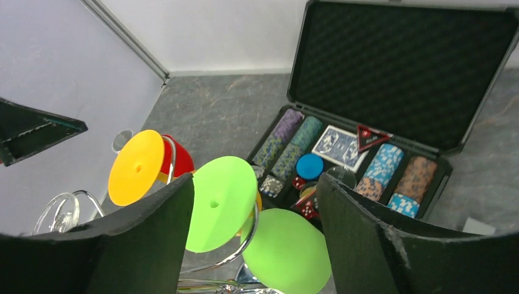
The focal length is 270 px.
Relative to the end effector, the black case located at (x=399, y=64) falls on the right.
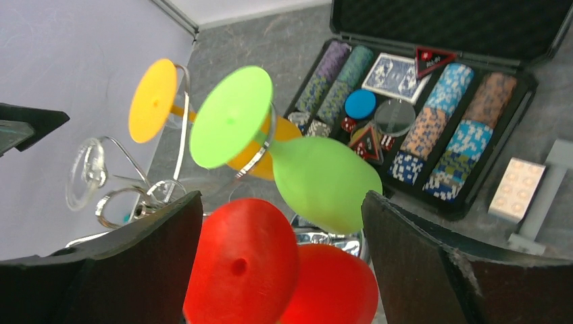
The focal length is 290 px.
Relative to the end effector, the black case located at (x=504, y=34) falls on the right.
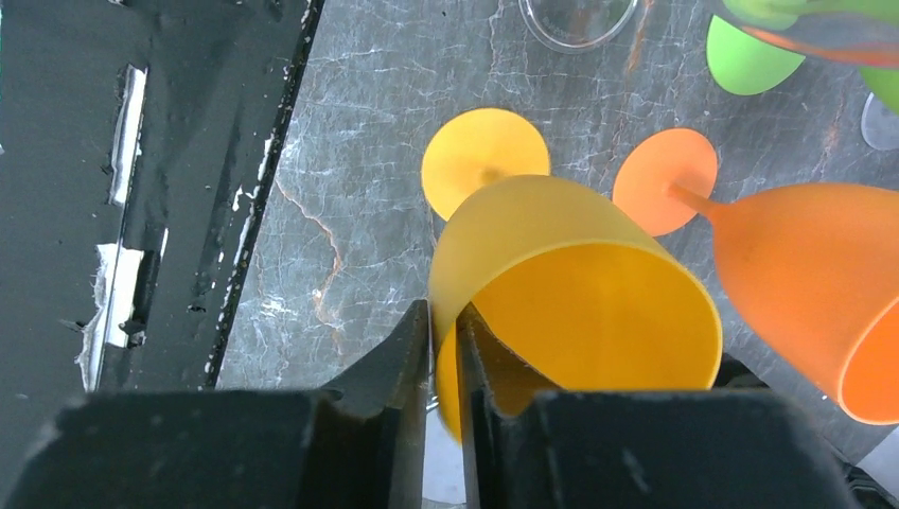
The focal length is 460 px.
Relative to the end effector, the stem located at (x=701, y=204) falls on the right.
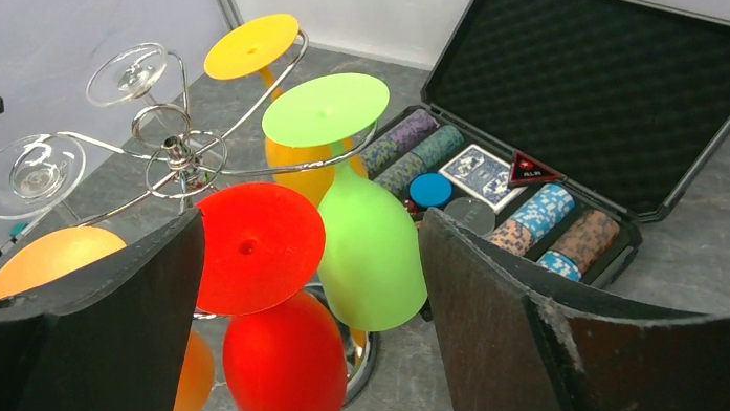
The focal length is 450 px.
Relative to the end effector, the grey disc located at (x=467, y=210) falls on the right.
